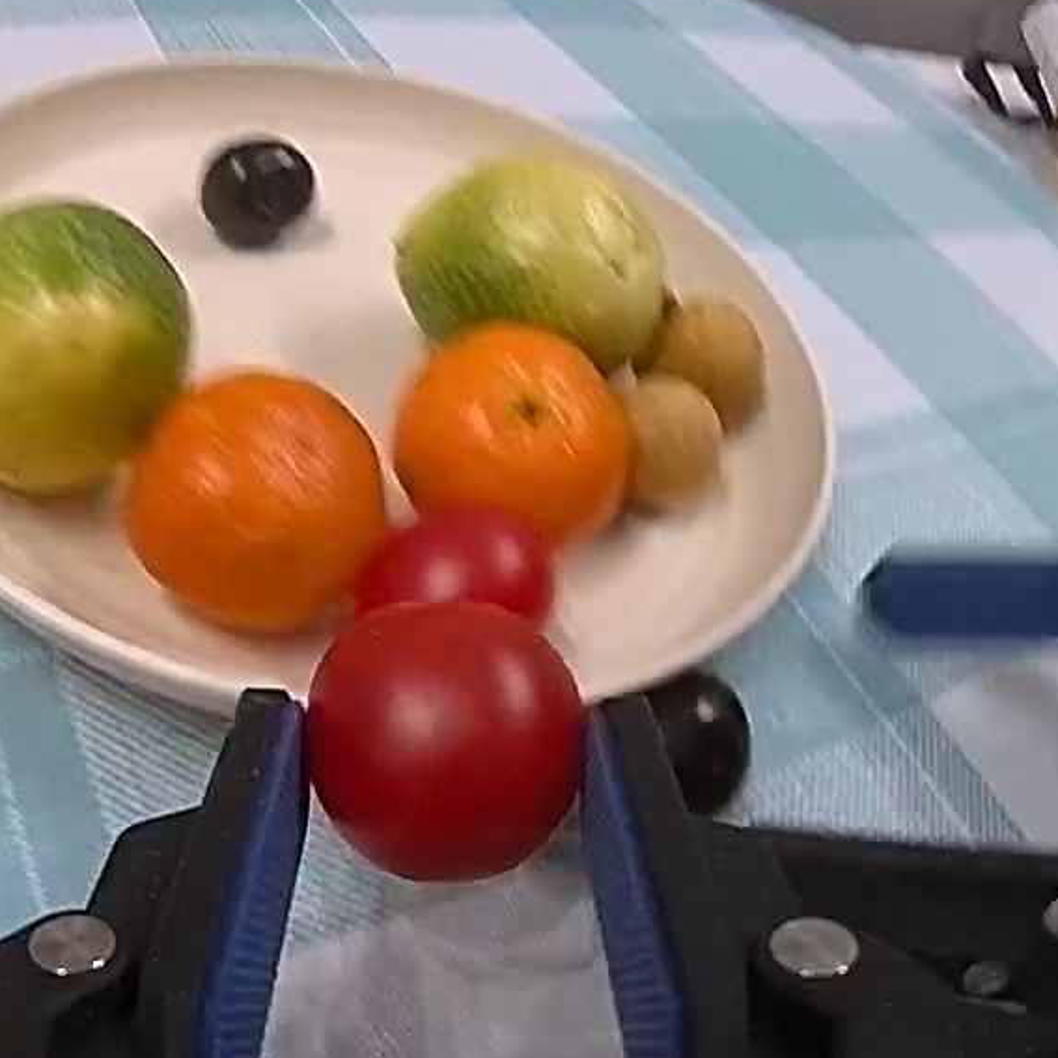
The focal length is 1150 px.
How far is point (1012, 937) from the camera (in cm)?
10.8
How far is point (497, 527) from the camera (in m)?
0.171
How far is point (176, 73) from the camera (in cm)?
27.2
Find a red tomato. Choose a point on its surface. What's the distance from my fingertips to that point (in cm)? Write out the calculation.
Where the fingertips would meet: at (440, 727), depth: about 13.1 cm
Red tomato: at (437, 711), depth: about 11.5 cm
Forward = object depth - fingertip depth = 11.5 - 13.1 = -1.6 cm
Right of the fingertips: about 0.0 cm
Down from the fingertips: about -0.6 cm
Total distance = sqrt(forward^2 + right^2 + down^2) = sqrt((-1.6)^2 + 0.0^2 + (-0.6)^2) = 1.7 cm
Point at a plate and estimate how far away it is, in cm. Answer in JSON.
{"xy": [655, 594], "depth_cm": 20.6}
